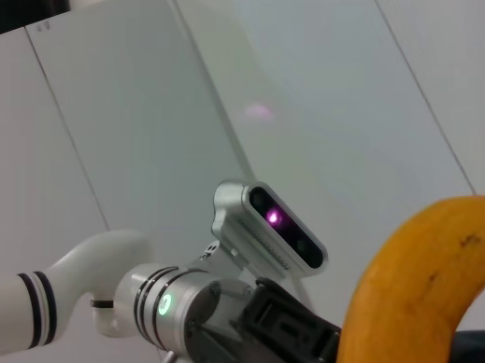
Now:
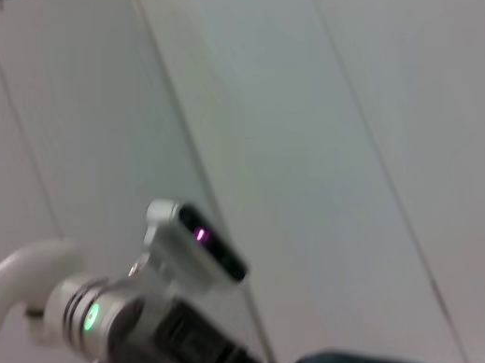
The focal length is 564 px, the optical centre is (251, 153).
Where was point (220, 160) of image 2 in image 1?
[268, 165]
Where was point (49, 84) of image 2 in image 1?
[96, 99]
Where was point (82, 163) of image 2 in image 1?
[130, 176]
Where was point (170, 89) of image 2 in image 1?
[214, 98]
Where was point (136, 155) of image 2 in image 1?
[183, 165]
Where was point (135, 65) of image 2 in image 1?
[178, 76]
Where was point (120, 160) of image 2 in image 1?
[166, 171]
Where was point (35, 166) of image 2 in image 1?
[84, 180]
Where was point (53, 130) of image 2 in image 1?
[101, 144]
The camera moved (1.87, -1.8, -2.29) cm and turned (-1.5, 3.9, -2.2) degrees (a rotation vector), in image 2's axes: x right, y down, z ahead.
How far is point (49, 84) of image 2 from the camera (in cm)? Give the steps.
Same point in image 1: (96, 99)
Lens distortion: small
Without the rotation = (96, 99) rotated by (1.5, -3.9, 2.2) degrees = (56, 76)
Disparity in y = 76 − 84 = -8 px, too small to triangulate
Estimated depth ≈ 139.0 cm
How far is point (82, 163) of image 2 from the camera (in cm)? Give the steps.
Same point in image 1: (130, 176)
Lens distortion: small
Without the rotation = (130, 176) rotated by (1.5, -3.9, 2.2) degrees = (89, 156)
Disparity in x = 89 − 82 = 7 px, too small to triangulate
Estimated depth ≈ 136.4 cm
